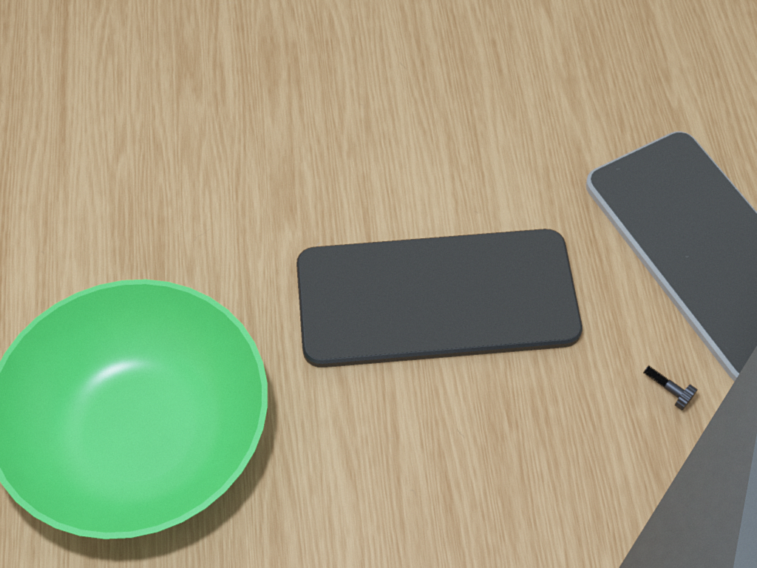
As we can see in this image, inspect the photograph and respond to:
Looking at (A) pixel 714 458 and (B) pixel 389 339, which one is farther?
(B) pixel 389 339

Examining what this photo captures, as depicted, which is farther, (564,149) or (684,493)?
(564,149)

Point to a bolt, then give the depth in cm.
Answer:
[672, 387], 63.6 cm

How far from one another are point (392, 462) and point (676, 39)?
350 mm

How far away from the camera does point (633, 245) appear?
68.5cm

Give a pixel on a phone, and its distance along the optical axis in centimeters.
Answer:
(689, 237), 68.6 centimeters

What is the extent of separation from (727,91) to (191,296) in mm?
368

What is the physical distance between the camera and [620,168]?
71.0 cm

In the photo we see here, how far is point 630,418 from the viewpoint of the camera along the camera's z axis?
63.8 centimetres

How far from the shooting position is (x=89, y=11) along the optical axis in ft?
2.570

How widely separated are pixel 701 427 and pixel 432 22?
32.1cm

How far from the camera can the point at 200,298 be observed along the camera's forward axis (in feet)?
2.062

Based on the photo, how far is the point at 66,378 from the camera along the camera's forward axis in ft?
2.087

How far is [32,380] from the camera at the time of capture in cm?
62.4

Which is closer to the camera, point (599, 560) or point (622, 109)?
point (599, 560)

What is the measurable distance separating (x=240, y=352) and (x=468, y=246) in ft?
0.493

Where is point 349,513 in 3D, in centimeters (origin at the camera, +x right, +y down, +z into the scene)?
(-1.5, 11.9, 61.0)

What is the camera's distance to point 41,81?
753 mm

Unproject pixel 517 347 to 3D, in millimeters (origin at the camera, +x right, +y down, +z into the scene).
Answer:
(77, 35, 651)
